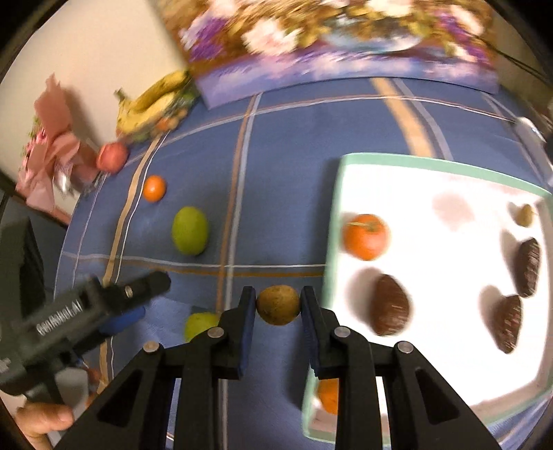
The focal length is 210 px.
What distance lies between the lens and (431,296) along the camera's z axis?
0.432 feet

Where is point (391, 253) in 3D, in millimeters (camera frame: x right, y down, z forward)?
(94, 12, 155)

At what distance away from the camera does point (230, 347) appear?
0.072m

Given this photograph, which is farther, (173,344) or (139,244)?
(139,244)

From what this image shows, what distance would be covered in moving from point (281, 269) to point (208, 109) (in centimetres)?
33.6

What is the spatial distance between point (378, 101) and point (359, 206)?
170 millimetres

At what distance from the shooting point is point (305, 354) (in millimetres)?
150

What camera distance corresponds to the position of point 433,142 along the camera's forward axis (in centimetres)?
17.0

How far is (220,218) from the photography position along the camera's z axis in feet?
0.734

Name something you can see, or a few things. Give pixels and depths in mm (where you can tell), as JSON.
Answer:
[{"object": "small olive-coloured fruit", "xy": [525, 215]}, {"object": "red apple", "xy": [112, 156], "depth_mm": 345}, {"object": "flower painting", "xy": [328, 45]}, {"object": "white tray", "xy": [337, 194], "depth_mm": 160}, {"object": "brown kiwi", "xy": [278, 305], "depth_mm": 112}]

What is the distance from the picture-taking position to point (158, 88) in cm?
28.8

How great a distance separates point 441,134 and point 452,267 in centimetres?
15.7

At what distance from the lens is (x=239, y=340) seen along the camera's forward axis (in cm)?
7.5

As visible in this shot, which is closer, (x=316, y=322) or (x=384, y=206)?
(x=316, y=322)

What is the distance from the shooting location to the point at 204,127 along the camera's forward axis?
308mm

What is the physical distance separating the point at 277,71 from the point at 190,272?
32.3cm

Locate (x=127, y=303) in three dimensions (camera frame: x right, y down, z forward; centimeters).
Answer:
(-9.0, 4.0, 10.2)
